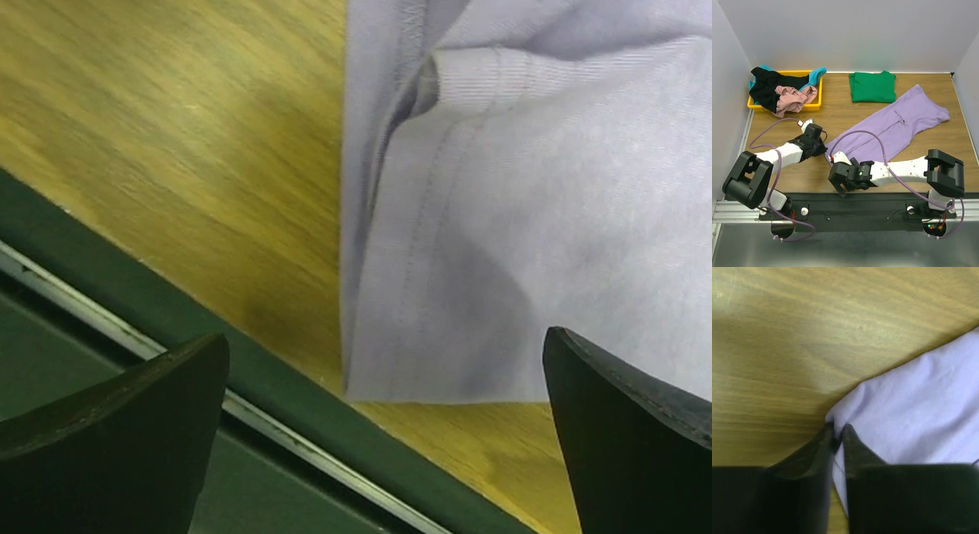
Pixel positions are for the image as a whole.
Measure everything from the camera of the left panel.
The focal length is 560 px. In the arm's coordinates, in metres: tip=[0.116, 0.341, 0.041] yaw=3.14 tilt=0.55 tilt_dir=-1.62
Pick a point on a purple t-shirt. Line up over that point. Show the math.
Purple t-shirt: pixel (625, 213)
Going straight down, the gripper lands at: (384, 323)
Offset right in the image ≈ 0.068 m
Offset up in the image ≈ 0.032 m
Image right, in the arm's axes = (cos(yaw), sin(yaw)) = (cos(3.14), sin(3.14)) = (-1.000, 0.002)
Image up, in the arm's axes = (-sin(yaw), cos(yaw)) = (-0.002, -1.000)
Move = offset right × image right + offset up × image up = 0.068 × (-1.000, 0.002) + 0.032 × (-0.002, -1.000) = (-0.068, -0.032) m
New position = tip + move = (0.116, 0.341) + (-0.068, -0.032) = (0.048, 0.309) m
Distance to move = √((-0.068)² + (-0.032)²) = 0.075 m
Already lined up (within 0.02 m)? 0.075 ≥ 0.02, so no
